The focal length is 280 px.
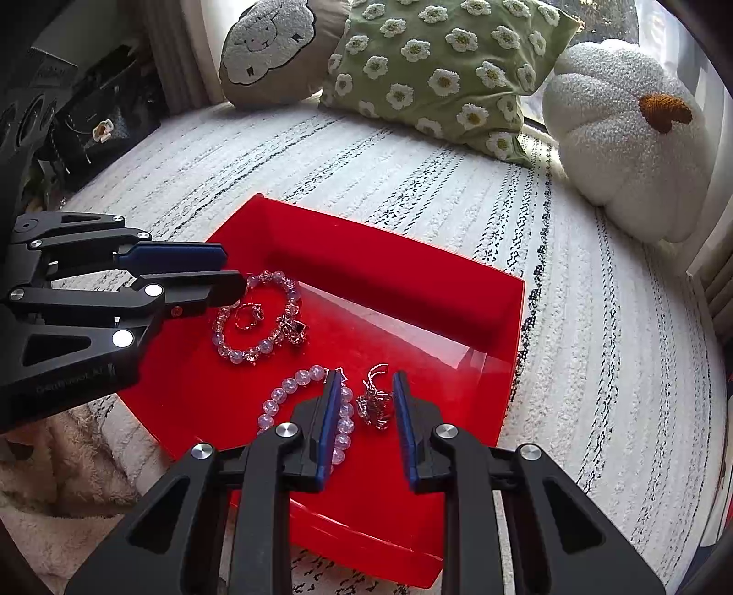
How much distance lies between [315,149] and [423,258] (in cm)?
27.7

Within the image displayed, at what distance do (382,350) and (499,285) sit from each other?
3.47 inches

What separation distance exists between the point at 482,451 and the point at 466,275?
12.4cm

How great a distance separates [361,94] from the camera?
1.227 ft

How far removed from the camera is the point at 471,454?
0.221 feet

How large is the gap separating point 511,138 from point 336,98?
1.033 feet

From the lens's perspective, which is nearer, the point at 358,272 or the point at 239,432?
the point at 239,432

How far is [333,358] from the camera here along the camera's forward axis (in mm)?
183

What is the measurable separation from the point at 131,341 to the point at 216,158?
1.374 ft

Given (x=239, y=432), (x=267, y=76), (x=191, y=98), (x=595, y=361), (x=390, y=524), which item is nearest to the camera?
(x=390, y=524)

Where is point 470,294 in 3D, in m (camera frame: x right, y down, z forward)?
(0.071, -0.007, 0.180)

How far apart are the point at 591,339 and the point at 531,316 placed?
70 millimetres

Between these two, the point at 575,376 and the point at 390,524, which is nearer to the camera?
the point at 390,524

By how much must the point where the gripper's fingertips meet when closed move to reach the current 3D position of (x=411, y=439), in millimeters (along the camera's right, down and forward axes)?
(13, 5, -49)

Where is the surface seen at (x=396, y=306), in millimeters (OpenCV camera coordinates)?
(24, 2, 204)

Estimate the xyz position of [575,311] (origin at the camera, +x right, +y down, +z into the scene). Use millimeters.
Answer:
(193, 6, 205)

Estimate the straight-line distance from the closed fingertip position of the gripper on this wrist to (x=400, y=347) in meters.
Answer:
0.063

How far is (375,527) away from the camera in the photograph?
0.125 meters

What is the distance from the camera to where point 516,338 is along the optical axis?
0.134 meters

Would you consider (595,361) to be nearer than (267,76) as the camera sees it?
Yes

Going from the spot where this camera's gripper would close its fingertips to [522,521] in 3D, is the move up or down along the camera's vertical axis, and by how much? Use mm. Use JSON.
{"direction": "down", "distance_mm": 21}

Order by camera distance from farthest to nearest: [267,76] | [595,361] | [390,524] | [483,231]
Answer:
[267,76] → [483,231] → [595,361] → [390,524]

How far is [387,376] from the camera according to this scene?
177 millimetres

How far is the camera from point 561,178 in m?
0.338

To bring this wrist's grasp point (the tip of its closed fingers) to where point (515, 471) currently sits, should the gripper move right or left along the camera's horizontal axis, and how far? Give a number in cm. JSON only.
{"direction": "right", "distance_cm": 4.3}

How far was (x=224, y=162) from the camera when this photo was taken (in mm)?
349

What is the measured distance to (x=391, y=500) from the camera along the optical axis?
0.134 m
